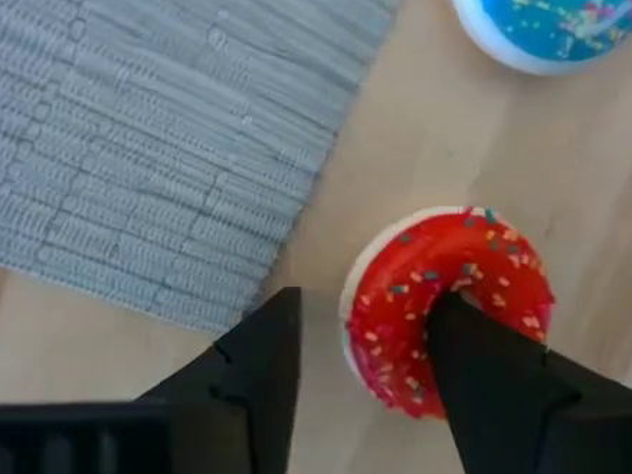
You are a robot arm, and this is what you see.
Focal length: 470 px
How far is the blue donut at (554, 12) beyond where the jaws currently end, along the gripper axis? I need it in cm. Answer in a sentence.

The approach-axis offset between the TCP and the blue donut at (554, 12) is 1.9 cm.

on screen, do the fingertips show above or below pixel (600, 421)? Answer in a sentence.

The fingertips appear above pixel (600, 421) in the image.

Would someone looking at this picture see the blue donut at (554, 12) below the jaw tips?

No.

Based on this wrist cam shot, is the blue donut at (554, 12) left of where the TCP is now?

no

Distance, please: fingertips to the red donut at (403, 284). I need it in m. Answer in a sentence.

The gap between the jaw tips and the red donut at (403, 284) is about 0.010 m.

